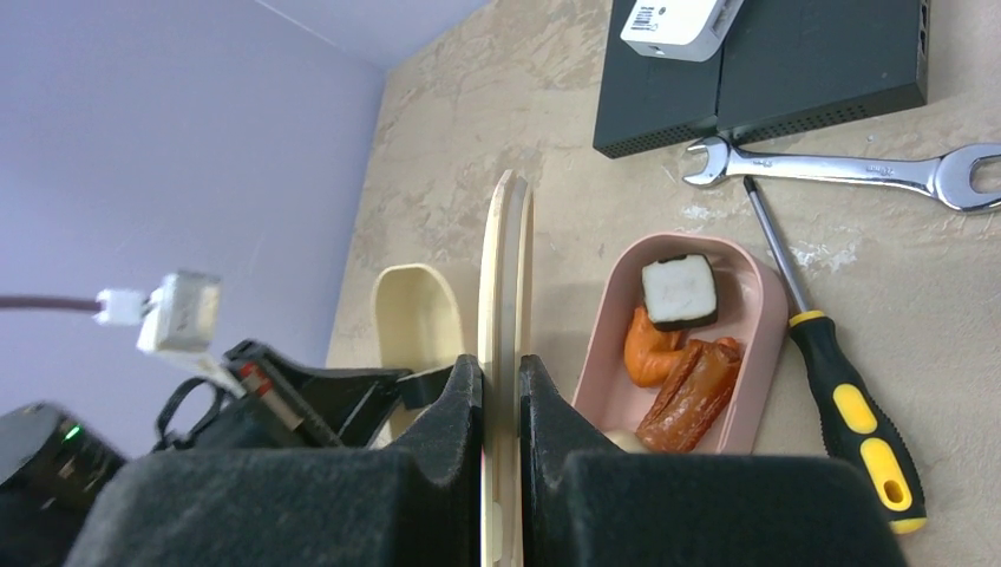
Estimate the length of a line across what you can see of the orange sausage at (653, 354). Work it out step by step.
Physical span ≈ 3.4 cm
Edges: (626, 336), (672, 367)
Apparent span = √((672 - 626)² + (367 - 336)²) = 55 px
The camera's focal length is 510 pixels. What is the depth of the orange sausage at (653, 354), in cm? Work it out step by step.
Depth = focal length · physical span / apparent span = 510 · 3.4 / 55 = 31.5 cm
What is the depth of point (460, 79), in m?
0.619
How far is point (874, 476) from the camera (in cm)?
21.5
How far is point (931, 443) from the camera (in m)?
0.225
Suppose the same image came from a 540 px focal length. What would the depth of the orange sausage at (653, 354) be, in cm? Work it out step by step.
Depth = focal length · physical span / apparent span = 540 · 3.4 / 55 = 33.4 cm
